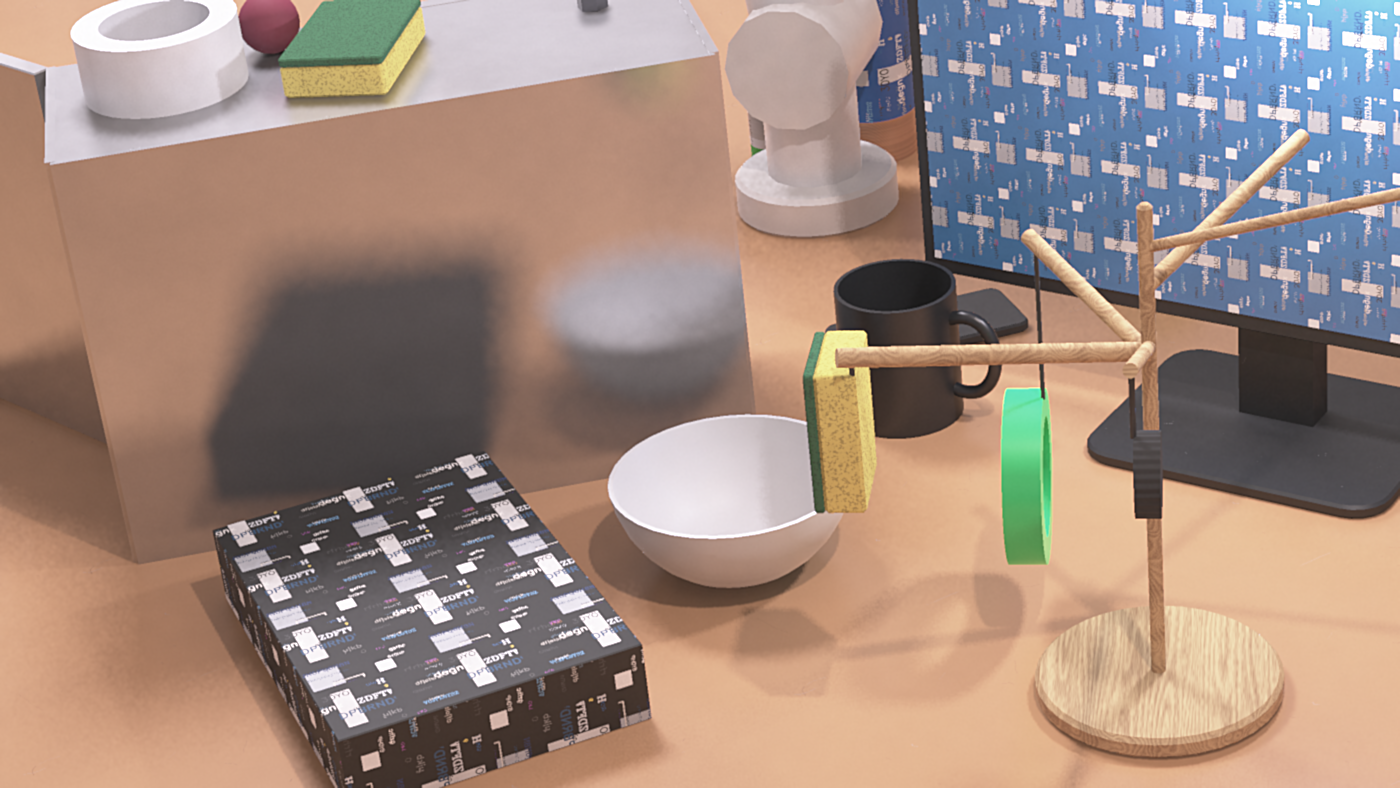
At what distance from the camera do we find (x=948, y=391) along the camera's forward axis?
206.2 cm

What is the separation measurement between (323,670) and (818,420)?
1.166 feet

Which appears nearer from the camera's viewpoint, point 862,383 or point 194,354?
point 862,383

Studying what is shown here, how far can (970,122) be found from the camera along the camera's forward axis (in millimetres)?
2036

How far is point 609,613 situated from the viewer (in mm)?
1794

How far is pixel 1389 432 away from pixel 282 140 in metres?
0.773

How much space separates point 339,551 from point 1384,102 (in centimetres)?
73.1

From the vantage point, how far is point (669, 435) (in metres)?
1.973

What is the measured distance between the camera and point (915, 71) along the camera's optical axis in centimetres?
204.4

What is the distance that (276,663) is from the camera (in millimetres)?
1835

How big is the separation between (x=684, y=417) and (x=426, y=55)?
0.311 meters

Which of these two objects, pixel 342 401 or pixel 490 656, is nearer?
pixel 490 656

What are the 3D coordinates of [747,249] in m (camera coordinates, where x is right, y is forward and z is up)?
(0.039, 2.370, 0.118)

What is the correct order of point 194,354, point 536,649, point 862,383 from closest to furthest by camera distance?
point 862,383
point 536,649
point 194,354

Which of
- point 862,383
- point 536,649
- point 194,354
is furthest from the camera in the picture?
point 194,354

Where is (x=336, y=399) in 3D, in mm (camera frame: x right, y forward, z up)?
(-249, 1988, -4)

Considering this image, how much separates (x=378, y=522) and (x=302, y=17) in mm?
1162

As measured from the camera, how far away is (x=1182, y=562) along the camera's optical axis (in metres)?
1.883

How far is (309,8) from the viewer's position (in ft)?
9.808

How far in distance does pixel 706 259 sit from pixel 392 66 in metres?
0.252

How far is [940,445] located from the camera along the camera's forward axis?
205.1 cm

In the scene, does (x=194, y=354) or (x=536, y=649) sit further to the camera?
(x=194, y=354)

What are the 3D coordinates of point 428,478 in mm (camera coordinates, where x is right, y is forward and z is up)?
(-184, 1969, -57)
